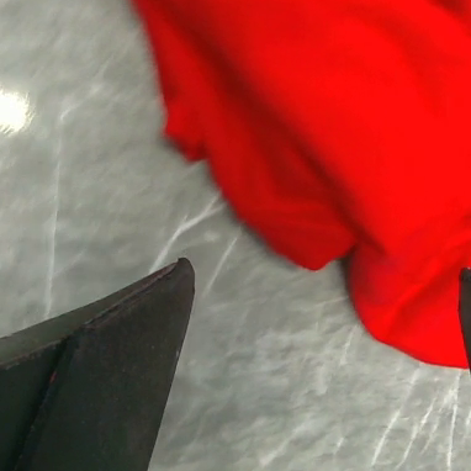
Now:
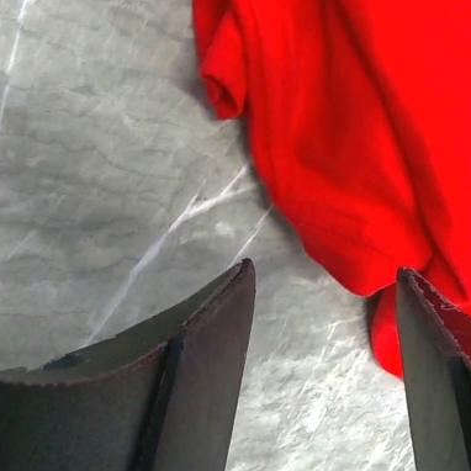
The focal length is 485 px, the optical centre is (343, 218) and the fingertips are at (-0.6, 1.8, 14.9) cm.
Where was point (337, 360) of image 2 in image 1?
[331, 334]
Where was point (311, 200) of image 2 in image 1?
[263, 209]
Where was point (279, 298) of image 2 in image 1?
[266, 285]
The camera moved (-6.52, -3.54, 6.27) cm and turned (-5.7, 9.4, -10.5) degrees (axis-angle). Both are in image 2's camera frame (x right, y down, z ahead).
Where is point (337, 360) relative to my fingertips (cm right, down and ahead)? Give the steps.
Match in image 1: (331, 334)
Lens distortion: small
With the camera's turn undone = (331, 334) rotated by (5.7, -9.4, 10.5) degrees = (235, 275)
Disparity in x = 235 - 337 = -102 px
Pixels from centre = 235 - 343 = -108 px
Depth = (focal length * move right - pixels from centre * move ahead) / disparity = (485 * (-6.52) - (-108) * 6.27) / (-102) = (-3162.2 - (-677.16)) / (-102) = -2485.04 / (-102) = 24.4 cm
Right of the camera = (x - centre x) * depth / focal length = (337 - 343) * 24.4 / 485 = -0.3 cm
Down from the camera = (y - centre y) * depth / focal length = (360 - 218) * 24.4 / 485 = 7.1 cm
Offset = (right, down, depth) - fingertips = (-0.3, 7.1, 24.4) - (-0.6, 1.8, 14.9) = (0.3, 5.3, 9.5) cm
Would the fingertips close on that exact spot? no
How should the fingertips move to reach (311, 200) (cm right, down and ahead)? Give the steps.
Match in image 1: (263, 209)
Lens distortion: small
With the camera's turn undone = (263, 209) rotated by (5.7, -9.4, 10.5) degrees = (185, 137)
Disparity in x = 185 - 311 = -126 px
Pixels from centre = 185 - 343 = -158 px
Depth = (focal length * move right - pixels from centre * move ahead) / disparity = (485 * (-6.52) - (-158) * 6.27) / (-126) = (-3162.2 - (-990.66)) / (-126) = -2171.54 / (-126) = 17.2 cm
Right of the camera = (x - centre x) * depth / focal length = (311 - 343) * 17.2 / 485 = -1.1 cm
Down from the camera = (y - centre y) * depth / focal length = (200 - 218) * 17.2 / 485 = -0.6 cm
Offset = (right, down, depth) - fingertips = (-1.1, -0.6, 17.2) - (-0.6, 1.8, 14.9) = (-0.5, -2.4, 2.3) cm
Would the fingertips close on that exact spot? no
